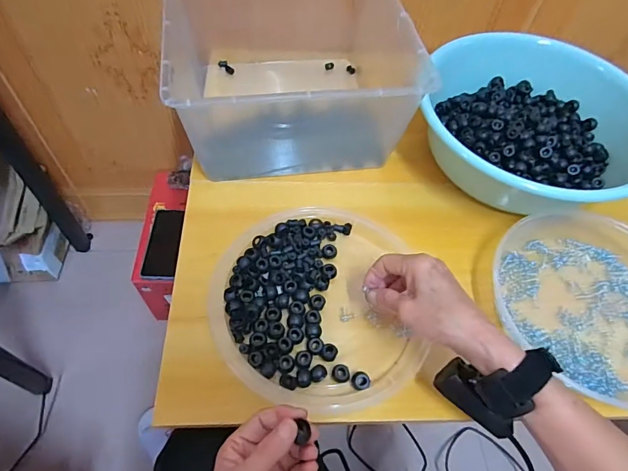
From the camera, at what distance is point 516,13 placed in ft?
2.27

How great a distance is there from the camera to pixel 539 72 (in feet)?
2.00

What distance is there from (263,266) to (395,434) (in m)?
0.55

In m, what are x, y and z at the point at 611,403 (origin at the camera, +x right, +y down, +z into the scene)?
(0.272, 0.154, 0.386)

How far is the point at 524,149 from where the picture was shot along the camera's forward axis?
532mm

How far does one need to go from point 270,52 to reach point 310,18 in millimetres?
81

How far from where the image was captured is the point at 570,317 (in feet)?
1.53

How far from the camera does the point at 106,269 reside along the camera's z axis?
1.01 meters

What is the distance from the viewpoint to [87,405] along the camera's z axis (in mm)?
852

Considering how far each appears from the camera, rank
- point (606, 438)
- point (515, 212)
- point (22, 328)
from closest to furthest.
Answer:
point (606, 438), point (515, 212), point (22, 328)

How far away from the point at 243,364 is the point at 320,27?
0.54m

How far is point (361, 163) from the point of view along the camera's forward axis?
582 millimetres

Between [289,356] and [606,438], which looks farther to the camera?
[289,356]

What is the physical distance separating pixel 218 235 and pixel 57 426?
0.63m

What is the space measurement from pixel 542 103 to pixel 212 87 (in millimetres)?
481

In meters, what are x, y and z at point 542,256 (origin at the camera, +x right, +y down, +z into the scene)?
(0.276, 0.027, 0.513)

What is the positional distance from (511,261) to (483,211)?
7.2 cm

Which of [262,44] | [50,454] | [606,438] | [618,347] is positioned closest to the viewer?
[606,438]

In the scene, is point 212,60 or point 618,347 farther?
point 212,60

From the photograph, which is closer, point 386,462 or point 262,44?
point 262,44

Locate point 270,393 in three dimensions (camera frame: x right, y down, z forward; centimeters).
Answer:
(-4.1, 14.8, 38.7)

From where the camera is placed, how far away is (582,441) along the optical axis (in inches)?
11.47

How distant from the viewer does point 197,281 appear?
45.9 centimetres
